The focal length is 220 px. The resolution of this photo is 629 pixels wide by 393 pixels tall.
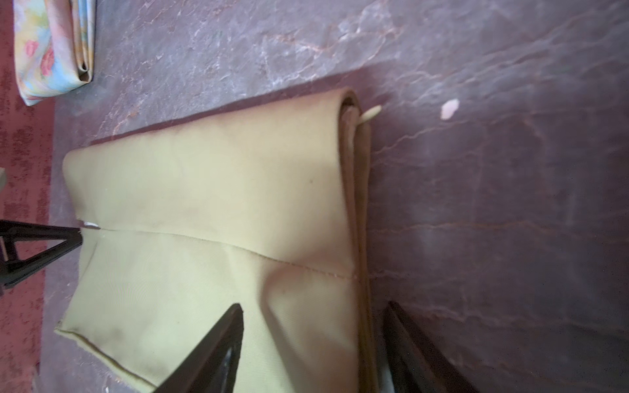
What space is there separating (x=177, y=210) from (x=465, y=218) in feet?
0.560

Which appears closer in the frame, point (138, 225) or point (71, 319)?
point (138, 225)

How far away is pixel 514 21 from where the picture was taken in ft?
0.257

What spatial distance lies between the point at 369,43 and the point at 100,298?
343 millimetres

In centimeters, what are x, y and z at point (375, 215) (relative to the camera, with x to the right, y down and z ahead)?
(3.0, 1.1, 10.2)

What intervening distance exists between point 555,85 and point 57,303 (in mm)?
642

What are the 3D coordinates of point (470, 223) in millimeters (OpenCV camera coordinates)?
(60, 12, 83)

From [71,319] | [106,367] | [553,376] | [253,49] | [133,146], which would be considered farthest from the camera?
[71,319]

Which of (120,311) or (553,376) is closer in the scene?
(553,376)

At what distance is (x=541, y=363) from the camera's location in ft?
0.237

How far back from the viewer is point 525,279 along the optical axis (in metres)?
0.075

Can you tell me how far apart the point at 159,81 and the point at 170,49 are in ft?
0.100

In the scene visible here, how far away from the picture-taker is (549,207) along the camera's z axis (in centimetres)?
7.2

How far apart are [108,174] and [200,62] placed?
0.147 m

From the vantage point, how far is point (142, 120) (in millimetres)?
228

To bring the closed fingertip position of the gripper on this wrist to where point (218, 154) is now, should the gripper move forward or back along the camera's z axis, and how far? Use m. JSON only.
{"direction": "forward", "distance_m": 0.035}

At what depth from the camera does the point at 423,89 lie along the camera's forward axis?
0.093 meters

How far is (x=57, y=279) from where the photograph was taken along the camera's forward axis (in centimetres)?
38.3

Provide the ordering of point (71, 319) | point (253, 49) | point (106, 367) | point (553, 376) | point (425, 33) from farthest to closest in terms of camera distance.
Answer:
point (71, 319) → point (106, 367) → point (253, 49) → point (425, 33) → point (553, 376)

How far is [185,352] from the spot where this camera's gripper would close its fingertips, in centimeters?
10.8

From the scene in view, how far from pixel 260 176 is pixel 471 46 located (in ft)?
0.335

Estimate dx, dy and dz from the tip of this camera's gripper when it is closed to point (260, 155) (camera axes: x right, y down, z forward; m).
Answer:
(-0.024, -0.067, 0.017)

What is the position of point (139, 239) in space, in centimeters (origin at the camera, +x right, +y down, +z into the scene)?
(-15.0, 4.0, 19.3)

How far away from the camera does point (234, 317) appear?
8.5cm

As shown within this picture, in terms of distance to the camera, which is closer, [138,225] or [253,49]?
[253,49]

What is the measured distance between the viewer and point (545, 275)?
0.237ft

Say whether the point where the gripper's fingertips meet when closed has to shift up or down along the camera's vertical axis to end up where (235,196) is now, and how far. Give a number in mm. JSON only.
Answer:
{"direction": "up", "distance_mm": 47}
